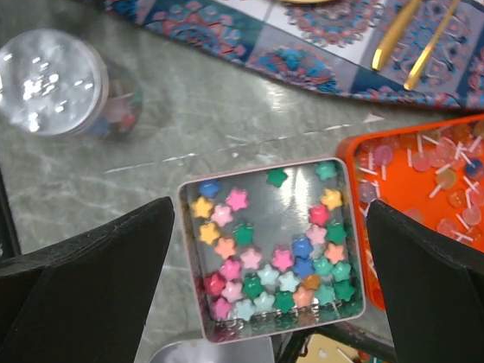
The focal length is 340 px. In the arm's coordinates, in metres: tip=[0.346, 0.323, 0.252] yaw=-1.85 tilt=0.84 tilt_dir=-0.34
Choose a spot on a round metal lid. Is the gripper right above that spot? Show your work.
Round metal lid: pixel (49, 79)
Where the gripper would land: (262, 174)
Offset right in the image ~ -0.170 m
Offset up in the image ~ 0.082 m
Image right, in the arm's axes = (cos(yaw), sin(yaw)) = (cos(-1.85), sin(-1.85)) = (-0.276, -0.961)
Image up, in the arm's axes = (-sin(yaw), cos(yaw)) = (0.961, -0.276)
Move = offset right * image right + offset up * image up = -0.170 * (-0.276, -0.961) + 0.082 * (0.961, -0.276) = (0.126, 0.141) m
Goal = tip + move = (0.346, 0.323) + (0.126, 0.141) = (0.472, 0.464) m
Distance to move = sqrt(0.126**2 + 0.141**2) = 0.189 m
Lined up (within 0.02 m)? 0.189 >= 0.02, so no
